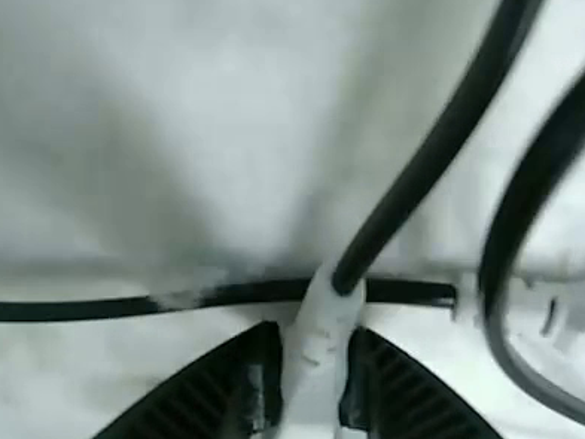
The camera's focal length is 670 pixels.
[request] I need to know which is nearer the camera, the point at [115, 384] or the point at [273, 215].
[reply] the point at [273, 215]
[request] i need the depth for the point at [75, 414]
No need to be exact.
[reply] 158 millimeters
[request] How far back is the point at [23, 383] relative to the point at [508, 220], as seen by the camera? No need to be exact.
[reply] 73 millimeters
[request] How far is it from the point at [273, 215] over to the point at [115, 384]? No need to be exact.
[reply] 68 millimeters
